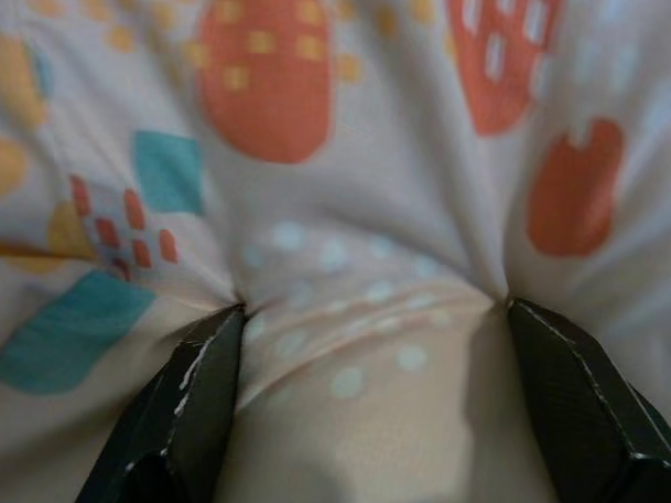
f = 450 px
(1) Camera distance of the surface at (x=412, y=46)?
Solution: 0.082 metres from the camera.
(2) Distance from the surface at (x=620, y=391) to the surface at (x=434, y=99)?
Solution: Approximately 0.061 metres.
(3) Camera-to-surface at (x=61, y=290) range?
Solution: Somewhere near 0.090 metres.
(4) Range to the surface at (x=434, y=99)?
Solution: 0.087 metres, roughly.
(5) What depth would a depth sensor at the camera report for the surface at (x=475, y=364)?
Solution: Estimated at 0.091 metres.
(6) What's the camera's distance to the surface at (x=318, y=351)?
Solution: I'd estimate 0.089 metres.
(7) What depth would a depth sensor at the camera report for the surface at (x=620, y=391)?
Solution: It's 0.075 metres away.
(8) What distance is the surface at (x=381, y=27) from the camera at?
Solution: It's about 0.081 metres away.
